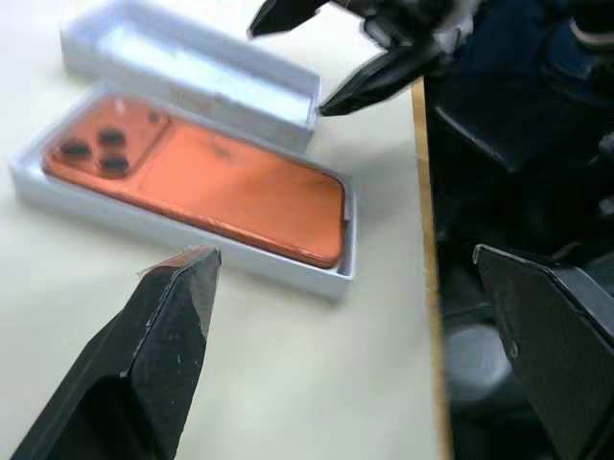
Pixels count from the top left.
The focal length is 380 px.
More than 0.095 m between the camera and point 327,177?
yes
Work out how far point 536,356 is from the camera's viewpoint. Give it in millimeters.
73 mm
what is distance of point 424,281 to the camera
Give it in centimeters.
22.7 cm
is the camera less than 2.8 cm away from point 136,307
no
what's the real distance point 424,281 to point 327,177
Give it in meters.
0.086 m
